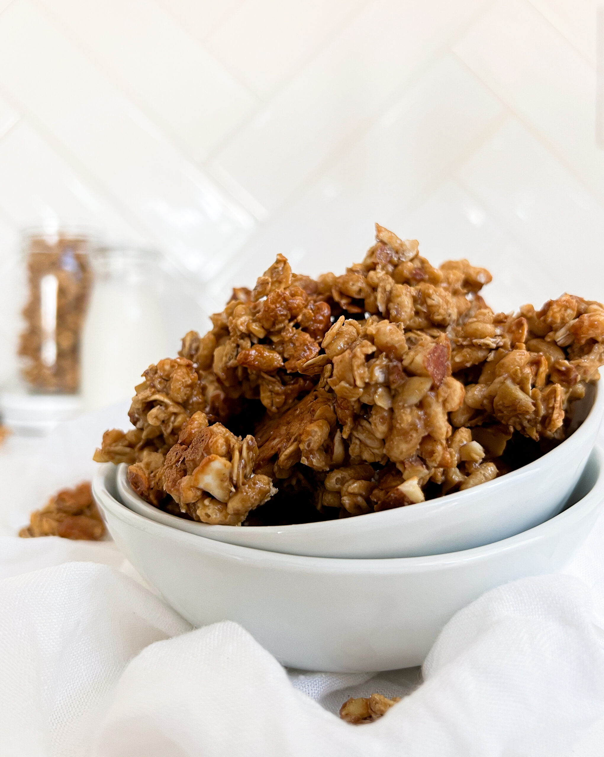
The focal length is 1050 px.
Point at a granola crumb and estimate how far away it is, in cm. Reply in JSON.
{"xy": [67, 516], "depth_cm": 43.8}
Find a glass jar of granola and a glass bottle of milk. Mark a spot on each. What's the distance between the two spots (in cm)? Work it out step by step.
Glass jar of granola: at (54, 310), depth ≈ 68.1 cm
Glass bottle of milk: at (121, 325), depth ≈ 63.9 cm
Gap across the image ≈ 5.2 cm
Depth gap = 68.1 − 63.9 = 4.2 cm
Total distance = √(gap across the image² + depth gap²) = √(5.2² + 4.2²) = 6.7 cm
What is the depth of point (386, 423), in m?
0.289
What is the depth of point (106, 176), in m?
0.703
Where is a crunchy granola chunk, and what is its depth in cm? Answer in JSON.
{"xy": [211, 473], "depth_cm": 29.5}
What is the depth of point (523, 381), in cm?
31.0
